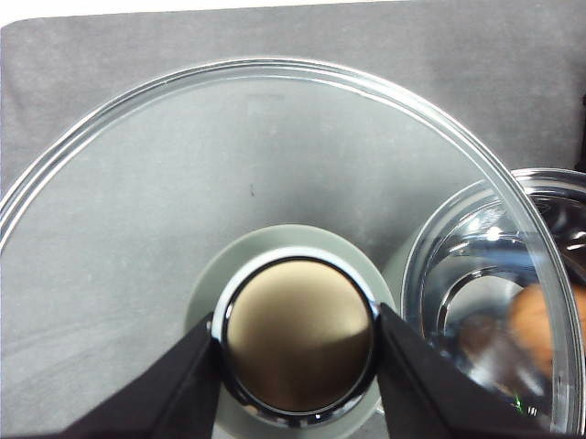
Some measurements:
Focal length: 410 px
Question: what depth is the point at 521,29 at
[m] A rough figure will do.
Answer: 0.58m

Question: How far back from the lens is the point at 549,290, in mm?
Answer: 180mm

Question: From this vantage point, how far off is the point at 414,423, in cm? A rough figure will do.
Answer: 9cm

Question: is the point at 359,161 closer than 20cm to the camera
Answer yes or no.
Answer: no

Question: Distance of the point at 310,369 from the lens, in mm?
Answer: 104mm

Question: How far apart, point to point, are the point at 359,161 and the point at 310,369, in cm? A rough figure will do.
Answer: 41cm

